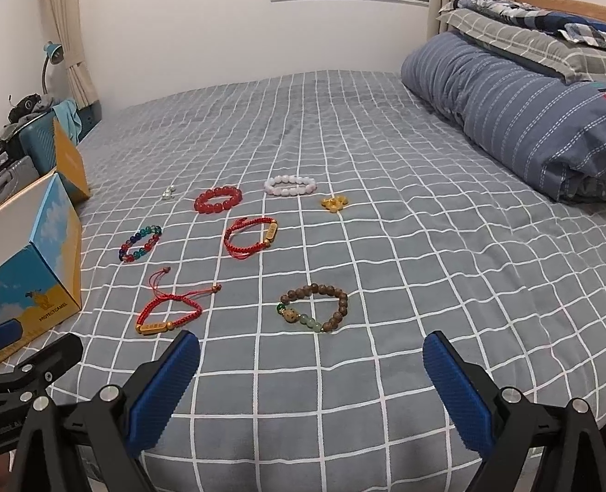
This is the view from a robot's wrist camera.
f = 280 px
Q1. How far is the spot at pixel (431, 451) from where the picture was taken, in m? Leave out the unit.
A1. 0.148

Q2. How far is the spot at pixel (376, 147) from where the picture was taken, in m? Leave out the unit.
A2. 0.551

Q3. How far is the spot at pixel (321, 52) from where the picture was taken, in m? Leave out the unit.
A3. 1.020

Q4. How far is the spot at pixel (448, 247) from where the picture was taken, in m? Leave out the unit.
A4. 0.300

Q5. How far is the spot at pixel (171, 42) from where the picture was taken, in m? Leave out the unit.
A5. 0.948

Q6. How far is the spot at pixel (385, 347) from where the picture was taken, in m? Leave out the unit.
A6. 0.218

